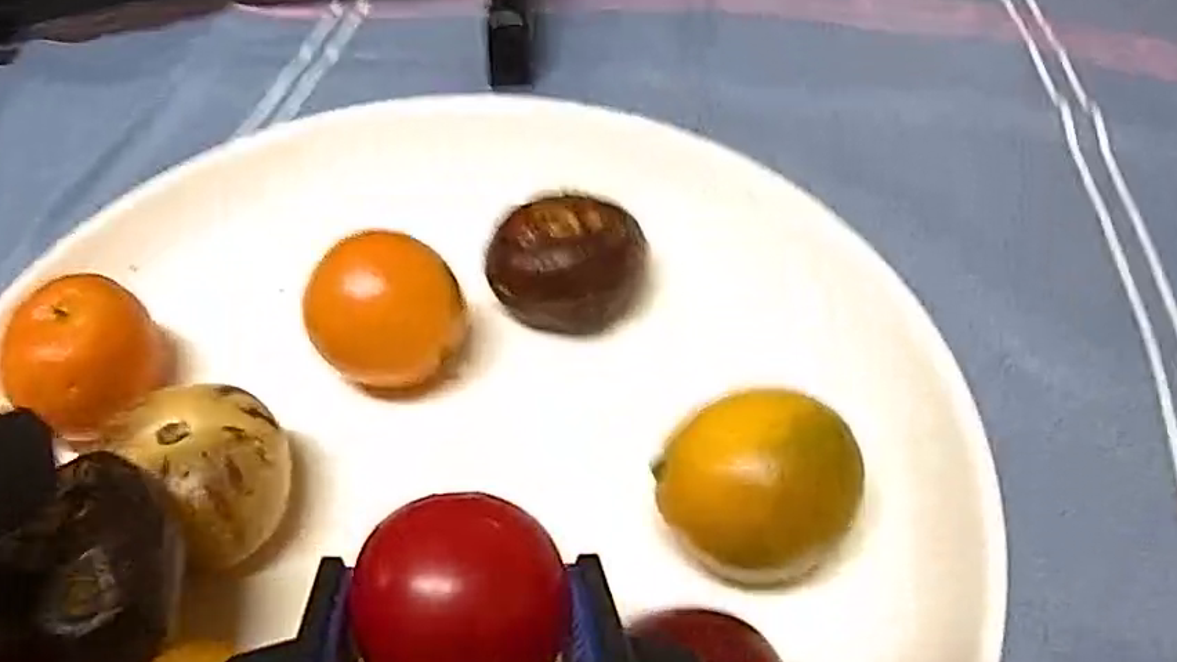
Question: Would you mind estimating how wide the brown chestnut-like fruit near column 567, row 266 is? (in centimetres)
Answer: 4

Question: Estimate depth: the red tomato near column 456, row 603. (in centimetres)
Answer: 10

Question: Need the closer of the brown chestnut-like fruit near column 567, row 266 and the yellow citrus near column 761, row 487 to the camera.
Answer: yellow citrus

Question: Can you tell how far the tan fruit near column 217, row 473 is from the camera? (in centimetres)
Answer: 16

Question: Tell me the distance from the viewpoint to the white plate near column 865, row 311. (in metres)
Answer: 0.18

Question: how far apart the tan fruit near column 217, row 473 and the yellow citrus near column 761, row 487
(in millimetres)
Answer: 104

